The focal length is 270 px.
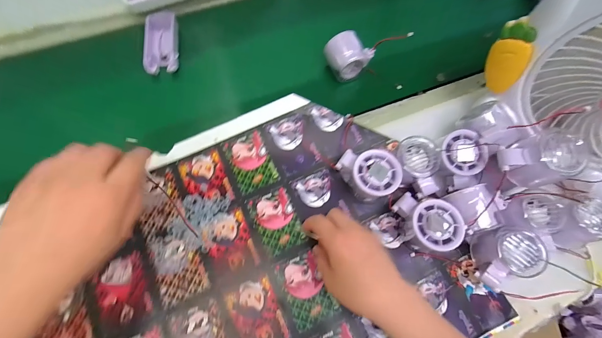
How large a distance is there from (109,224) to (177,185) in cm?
16.1

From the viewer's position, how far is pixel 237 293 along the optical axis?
1.094 ft

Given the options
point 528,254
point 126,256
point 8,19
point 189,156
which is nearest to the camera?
point 528,254

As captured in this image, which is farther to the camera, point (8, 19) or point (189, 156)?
point (8, 19)

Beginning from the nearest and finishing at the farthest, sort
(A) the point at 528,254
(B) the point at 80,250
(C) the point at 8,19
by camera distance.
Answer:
(B) the point at 80,250, (A) the point at 528,254, (C) the point at 8,19

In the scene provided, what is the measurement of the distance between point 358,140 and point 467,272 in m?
0.223

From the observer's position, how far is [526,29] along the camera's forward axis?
1.025ft

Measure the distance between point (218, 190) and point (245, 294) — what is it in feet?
0.456

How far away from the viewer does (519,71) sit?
0.338m

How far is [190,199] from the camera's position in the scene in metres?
0.365

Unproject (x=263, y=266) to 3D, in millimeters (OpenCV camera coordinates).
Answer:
(-47, 123, 343)

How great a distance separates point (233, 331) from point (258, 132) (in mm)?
256

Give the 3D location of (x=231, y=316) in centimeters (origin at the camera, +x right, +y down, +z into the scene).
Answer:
(-8.3, 17.7, 32.5)

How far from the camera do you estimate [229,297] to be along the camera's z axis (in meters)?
0.332

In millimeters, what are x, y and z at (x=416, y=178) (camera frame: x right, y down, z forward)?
(151, 12, 356)

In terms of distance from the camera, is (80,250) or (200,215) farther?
(200,215)

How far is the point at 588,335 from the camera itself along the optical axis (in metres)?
0.572

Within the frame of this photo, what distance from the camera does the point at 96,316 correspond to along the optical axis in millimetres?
313

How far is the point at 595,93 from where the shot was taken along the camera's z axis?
30.4cm

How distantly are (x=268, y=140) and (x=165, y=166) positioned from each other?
0.485ft

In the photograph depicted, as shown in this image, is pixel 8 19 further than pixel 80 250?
Yes

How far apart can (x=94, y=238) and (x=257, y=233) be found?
184mm

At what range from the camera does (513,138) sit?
1.126 feet
